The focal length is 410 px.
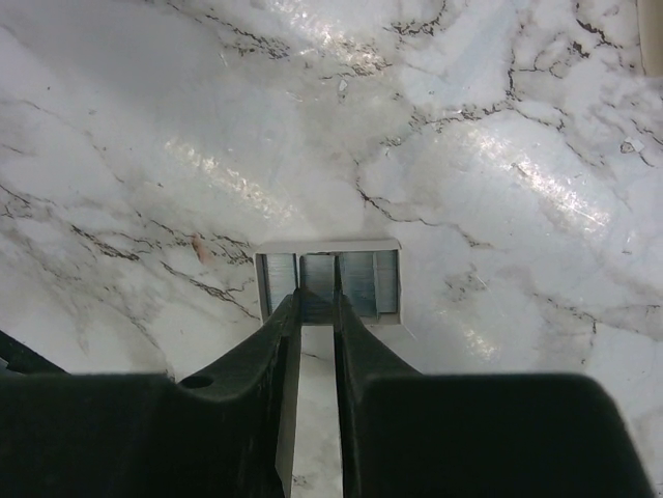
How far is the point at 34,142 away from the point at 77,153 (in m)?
0.018

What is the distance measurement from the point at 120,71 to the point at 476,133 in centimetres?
13.1

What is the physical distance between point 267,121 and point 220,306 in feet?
0.255

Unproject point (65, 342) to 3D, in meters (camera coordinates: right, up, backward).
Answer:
(-0.123, -0.042, -0.184)

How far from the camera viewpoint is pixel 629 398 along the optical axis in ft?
0.543

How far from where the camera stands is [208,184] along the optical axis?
0.157 meters

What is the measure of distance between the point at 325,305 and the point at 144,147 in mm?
92

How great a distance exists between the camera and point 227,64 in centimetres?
14.4

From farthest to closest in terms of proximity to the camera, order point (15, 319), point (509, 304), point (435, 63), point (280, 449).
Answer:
1. point (15, 319)
2. point (509, 304)
3. point (435, 63)
4. point (280, 449)

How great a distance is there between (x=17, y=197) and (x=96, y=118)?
5.1 cm

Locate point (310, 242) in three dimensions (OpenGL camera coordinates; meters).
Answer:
(-0.009, 0.003, -0.160)

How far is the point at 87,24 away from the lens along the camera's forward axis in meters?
0.145

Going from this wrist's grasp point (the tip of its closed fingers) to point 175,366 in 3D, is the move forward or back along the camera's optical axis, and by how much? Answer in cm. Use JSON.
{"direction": "forward", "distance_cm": 3.3}

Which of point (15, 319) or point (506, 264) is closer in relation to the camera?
point (506, 264)

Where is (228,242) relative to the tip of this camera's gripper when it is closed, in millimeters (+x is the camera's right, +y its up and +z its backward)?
(-36, 23, -14)

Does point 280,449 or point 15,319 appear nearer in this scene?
point 280,449

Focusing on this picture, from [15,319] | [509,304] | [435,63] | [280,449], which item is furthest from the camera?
[15,319]

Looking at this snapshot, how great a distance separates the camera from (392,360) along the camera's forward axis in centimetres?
8.6

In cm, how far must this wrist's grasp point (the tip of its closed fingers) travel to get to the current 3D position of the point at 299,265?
1.8

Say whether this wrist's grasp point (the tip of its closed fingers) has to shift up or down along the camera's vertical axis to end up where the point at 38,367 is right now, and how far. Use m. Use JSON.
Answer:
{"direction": "down", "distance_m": 0.035}

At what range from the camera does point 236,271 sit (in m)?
0.166

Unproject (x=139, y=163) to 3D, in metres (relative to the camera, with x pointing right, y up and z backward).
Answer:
(-0.076, 0.034, -0.157)

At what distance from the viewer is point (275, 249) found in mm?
159

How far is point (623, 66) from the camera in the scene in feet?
0.436

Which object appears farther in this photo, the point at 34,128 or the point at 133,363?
the point at 133,363

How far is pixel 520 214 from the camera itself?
5.88 inches

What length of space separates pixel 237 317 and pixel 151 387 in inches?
5.49
